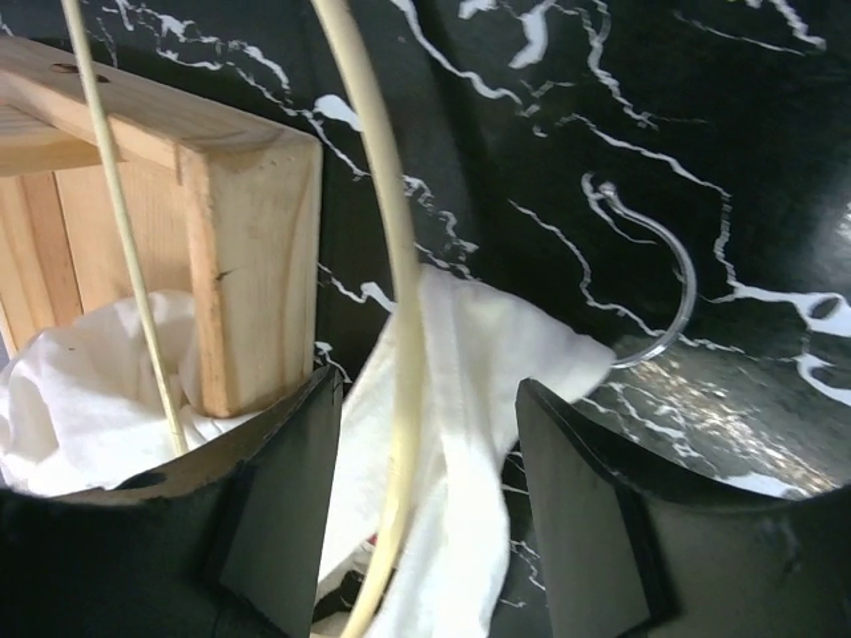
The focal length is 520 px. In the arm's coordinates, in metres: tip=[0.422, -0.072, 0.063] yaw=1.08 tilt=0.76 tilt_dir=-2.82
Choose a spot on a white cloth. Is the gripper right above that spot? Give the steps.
White cloth: pixel (488, 339)
Where the gripper would land: (455, 370)
Error right in the picture ~ 0.006 m
Error up in the picture ~ 0.009 m
Picture right, in the arm's axes = (cos(yaw), sin(yaw)) = (cos(1.08), sin(1.08)) = (0.471, 0.882)
Picture up, in the arm's axes = (-sin(yaw), cos(yaw)) = (-0.882, 0.471)
Move = error right * picture right + error up * picture up = 0.006 * (0.471, 0.882) + 0.009 * (-0.882, 0.471) = (-0.005, 0.010) m
New position = tip + move = (0.422, -0.072) + (-0.005, 0.010) = (0.417, -0.062) m
Length of the move = sqrt((-0.005)**2 + 0.010**2) = 0.011 m
Lined up (within 0.02 m)? 0.011 < 0.02, so yes
